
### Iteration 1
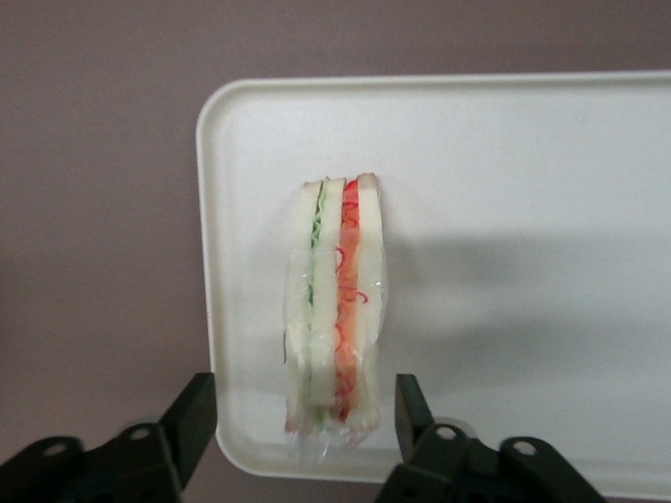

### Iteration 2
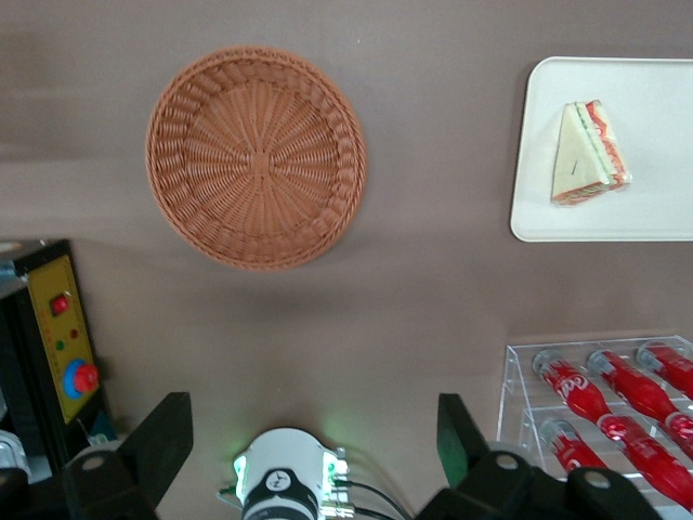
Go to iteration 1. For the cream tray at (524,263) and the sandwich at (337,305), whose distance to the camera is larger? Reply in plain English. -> In terms of distance to the camera, between the cream tray at (524,263) and the sandwich at (337,305) the larger belongs to the cream tray.
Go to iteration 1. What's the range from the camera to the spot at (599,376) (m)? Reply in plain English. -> The depth of the spot at (599,376) is 0.267 metres.
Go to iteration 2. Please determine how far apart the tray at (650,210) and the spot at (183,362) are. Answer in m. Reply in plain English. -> Between the tray at (650,210) and the spot at (183,362), the distance is 0.801 metres.
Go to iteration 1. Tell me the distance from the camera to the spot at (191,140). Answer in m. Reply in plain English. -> The depth of the spot at (191,140) is 0.265 metres.
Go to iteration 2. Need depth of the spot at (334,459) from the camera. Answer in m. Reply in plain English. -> The spot at (334,459) appears at a camera distance of 0.767 metres.
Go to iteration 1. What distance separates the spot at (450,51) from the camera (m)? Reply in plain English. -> The spot at (450,51) is at a depth of 0.241 metres.
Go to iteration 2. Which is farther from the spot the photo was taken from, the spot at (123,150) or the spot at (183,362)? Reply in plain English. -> Of the spot at (123,150) and the spot at (183,362), the camera is farther from the spot at (183,362).
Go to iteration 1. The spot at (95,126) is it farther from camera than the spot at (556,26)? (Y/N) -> Y
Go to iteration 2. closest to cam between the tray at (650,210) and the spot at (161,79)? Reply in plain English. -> Between the tray at (650,210) and the spot at (161,79), the one more in the foreground is the spot at (161,79).
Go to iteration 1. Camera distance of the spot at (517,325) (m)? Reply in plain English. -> The spot at (517,325) appears at a camera distance of 0.266 metres.
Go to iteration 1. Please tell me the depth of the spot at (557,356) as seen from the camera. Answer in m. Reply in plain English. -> Looking through the camera, the spot at (557,356) is about 0.267 metres away.
